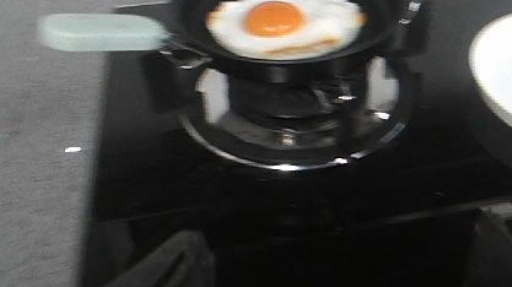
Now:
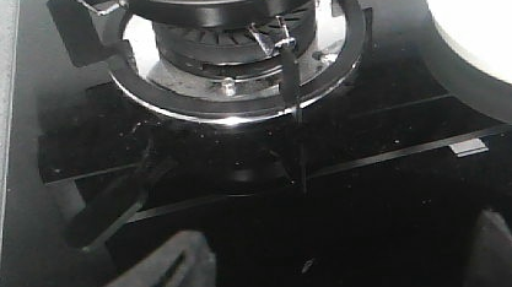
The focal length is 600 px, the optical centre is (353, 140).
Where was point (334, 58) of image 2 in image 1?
[386, 116]
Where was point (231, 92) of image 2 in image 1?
[290, 142]
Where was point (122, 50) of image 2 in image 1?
[197, 101]
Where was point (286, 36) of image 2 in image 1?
[346, 94]
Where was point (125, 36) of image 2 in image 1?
[201, 88]
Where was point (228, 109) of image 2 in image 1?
[287, 157]
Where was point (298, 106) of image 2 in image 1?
[350, 156]
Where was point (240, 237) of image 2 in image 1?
[292, 272]
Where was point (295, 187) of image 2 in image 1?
[343, 230]
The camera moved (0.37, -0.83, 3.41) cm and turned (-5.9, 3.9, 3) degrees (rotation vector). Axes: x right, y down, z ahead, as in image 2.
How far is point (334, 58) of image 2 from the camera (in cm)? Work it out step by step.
Match in image 1: (386, 116)
Lens distortion: small
With the camera's turn undone = (386, 116) rotated by (5.9, -3.9, -3) degrees = (342, 53)
Parallax in x = 342 - 334 = 8 px, too small to triangulate
Estimated depth ≈ 40.2 cm
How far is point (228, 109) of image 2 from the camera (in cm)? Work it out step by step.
Match in image 1: (287, 157)
Lens distortion: small
With the camera's turn undone = (287, 157) rotated by (5.9, -3.9, -3) degrees = (244, 100)
Parallax in x = 244 - 228 = 16 px
Pixels from centre = 244 - 353 = -109 px
Depth = (focal length * move right - pixels from centre * move ahead) / parallax = (600 * 0.37 - (-109) * 3.41) / 16 = (222 - (-371.69)) / 16 = 593.69 / 16 = 37.1 cm
